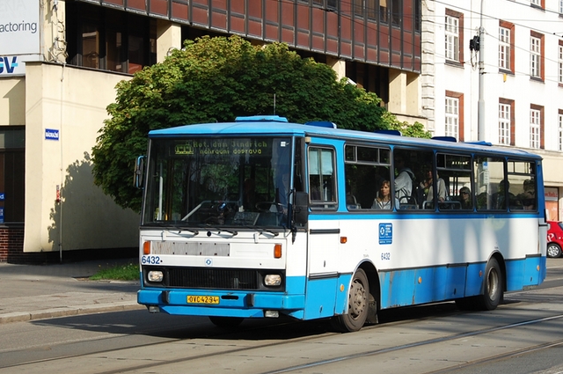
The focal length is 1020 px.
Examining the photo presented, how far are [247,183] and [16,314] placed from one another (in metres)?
5.62

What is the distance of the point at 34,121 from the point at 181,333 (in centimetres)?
1648

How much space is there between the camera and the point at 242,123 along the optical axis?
44.0 ft

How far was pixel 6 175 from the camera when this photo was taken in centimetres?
3047

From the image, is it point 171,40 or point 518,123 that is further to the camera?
point 518,123

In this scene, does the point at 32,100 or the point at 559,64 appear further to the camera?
the point at 559,64

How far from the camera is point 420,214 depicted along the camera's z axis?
15631mm

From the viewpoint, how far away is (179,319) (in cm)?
1661

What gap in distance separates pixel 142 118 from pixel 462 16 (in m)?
26.7

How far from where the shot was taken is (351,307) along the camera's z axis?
1392cm

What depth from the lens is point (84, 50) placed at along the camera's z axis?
31367 millimetres

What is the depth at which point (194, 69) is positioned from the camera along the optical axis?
2546 centimetres

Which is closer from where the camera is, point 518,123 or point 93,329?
point 93,329

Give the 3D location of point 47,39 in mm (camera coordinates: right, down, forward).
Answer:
(-6736, -4247, 29235)

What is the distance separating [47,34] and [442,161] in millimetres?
16351

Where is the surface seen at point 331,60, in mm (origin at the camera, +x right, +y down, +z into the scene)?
(1985, -5060, 40482)

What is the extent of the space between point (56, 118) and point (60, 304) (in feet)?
39.6

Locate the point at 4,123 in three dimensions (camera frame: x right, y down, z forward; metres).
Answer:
(-8.15, -1.87, 30.05)

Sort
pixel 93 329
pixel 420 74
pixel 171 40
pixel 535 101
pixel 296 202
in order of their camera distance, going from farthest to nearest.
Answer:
1. pixel 535 101
2. pixel 420 74
3. pixel 171 40
4. pixel 93 329
5. pixel 296 202

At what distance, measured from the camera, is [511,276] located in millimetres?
18747

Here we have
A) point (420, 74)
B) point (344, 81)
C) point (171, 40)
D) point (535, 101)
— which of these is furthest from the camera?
point (535, 101)

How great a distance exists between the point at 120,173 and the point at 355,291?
41.8ft

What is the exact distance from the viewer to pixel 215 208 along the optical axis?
1287 centimetres
